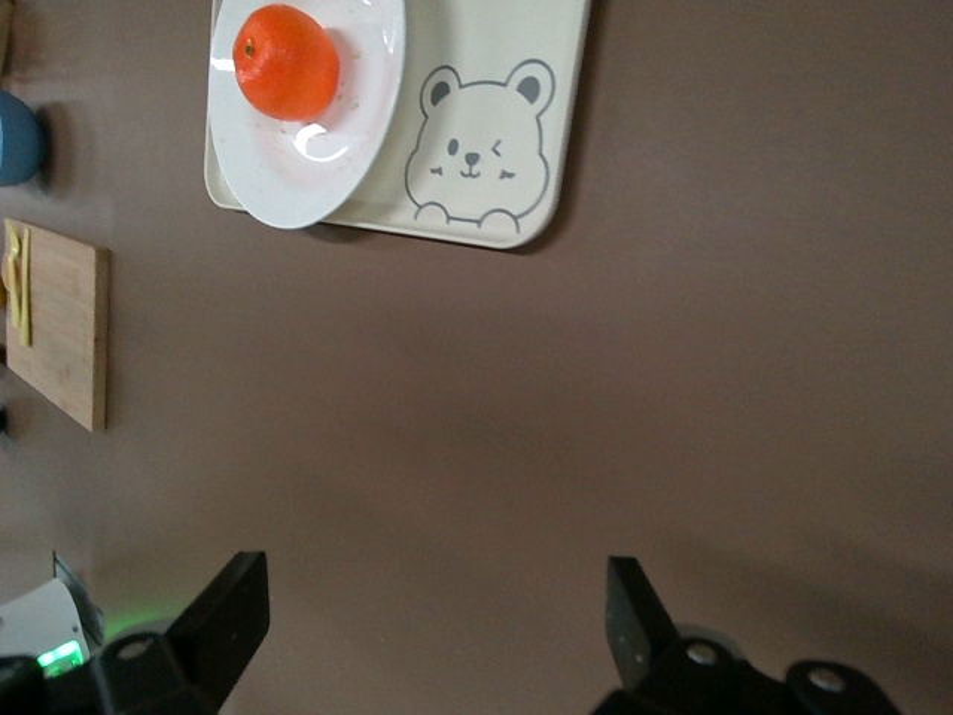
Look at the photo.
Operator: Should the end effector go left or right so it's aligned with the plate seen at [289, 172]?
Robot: left
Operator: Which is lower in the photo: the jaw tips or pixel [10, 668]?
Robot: pixel [10, 668]
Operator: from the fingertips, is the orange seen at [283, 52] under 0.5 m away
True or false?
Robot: true
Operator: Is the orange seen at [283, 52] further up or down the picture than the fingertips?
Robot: up
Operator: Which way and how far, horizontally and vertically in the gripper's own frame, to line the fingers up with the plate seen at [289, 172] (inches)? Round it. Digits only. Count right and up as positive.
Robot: (-6, 7)
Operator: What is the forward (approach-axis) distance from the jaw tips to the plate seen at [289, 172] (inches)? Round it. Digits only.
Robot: 13
